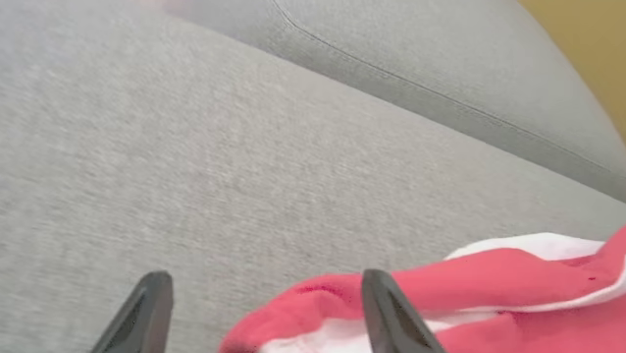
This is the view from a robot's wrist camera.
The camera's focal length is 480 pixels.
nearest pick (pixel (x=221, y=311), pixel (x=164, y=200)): Pixel (x=221, y=311)
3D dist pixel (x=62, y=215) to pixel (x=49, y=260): 17 millimetres
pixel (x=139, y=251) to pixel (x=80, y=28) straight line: 135 millimetres
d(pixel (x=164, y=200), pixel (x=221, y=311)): 47 millimetres
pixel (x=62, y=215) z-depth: 142 millimetres
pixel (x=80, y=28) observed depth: 226 millimetres
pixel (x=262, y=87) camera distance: 266 millimetres
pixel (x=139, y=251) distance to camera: 145 millimetres
